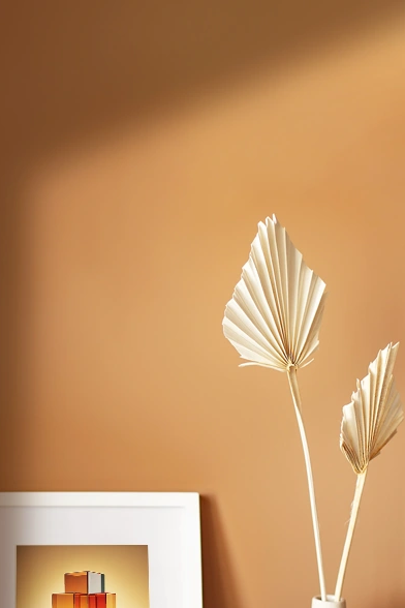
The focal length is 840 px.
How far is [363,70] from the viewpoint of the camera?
118 centimetres

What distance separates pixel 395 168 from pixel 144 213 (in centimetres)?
35

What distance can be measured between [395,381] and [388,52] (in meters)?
0.46

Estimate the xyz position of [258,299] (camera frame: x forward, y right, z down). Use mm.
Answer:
(1020, 68, -5)

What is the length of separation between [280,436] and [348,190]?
35 cm

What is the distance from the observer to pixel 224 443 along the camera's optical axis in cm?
115

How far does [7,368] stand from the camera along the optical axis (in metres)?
1.16

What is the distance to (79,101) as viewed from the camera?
1185mm

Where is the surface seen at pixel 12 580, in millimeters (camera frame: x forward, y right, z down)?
(1123, -259, 377)

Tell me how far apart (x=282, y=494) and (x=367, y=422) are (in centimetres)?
21

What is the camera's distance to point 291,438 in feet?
3.78

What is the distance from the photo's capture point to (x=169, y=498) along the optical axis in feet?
3.71

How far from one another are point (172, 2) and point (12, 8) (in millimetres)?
223

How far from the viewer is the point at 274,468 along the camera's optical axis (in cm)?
115

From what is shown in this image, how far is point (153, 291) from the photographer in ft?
3.84

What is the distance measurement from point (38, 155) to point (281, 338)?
1.45ft

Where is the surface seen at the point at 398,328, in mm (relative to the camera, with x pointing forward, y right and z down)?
(1161, 271, 34)

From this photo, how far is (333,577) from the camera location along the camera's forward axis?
3.71ft
